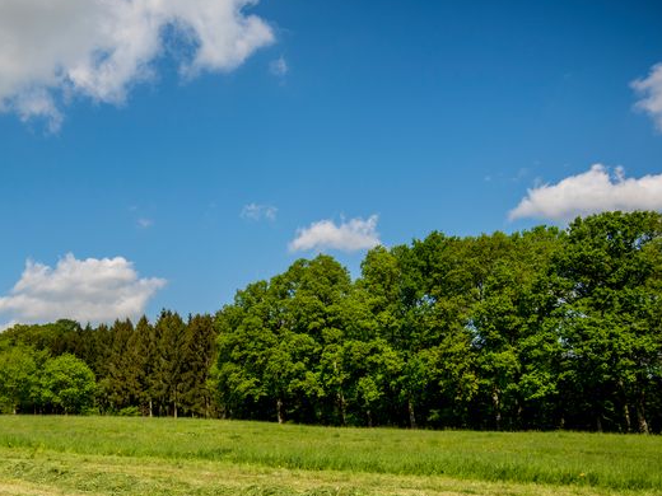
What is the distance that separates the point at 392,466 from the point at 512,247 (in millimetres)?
37233

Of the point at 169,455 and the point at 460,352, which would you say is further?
the point at 460,352

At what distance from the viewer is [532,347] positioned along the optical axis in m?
47.5

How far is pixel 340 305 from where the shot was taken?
55524 millimetres

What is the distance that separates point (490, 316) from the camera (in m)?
49.4

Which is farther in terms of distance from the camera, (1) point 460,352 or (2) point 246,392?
(2) point 246,392

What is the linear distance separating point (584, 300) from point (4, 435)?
40.8 metres

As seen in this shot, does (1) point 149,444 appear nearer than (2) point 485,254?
Yes

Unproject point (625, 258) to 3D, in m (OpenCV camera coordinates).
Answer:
(20.82, 1.07, 47.52)

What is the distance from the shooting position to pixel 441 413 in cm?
5817

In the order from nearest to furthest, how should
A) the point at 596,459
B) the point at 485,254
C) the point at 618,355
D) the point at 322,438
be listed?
the point at 596,459, the point at 322,438, the point at 618,355, the point at 485,254

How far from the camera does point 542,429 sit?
51.7 metres

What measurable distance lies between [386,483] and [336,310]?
3935cm

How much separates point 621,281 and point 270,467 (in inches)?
1429

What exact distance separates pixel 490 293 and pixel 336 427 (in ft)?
54.8

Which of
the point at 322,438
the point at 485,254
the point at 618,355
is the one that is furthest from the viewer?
the point at 485,254

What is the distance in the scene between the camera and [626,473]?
59.6ft

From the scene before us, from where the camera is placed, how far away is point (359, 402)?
5777 cm

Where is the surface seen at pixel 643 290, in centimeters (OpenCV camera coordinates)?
(2162, 331, 4656)

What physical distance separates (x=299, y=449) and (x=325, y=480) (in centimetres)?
579

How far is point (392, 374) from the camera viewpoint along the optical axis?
52.0 meters

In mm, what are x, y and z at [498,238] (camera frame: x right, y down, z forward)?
(13822, -559, 54206)

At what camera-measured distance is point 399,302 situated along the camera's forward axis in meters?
55.0
